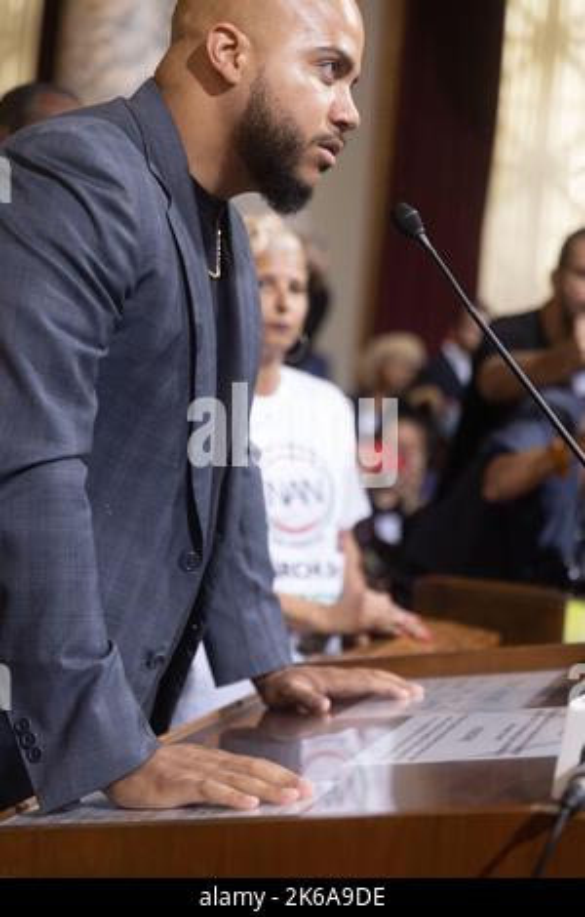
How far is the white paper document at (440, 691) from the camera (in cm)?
157.1
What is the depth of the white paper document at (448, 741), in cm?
131.3
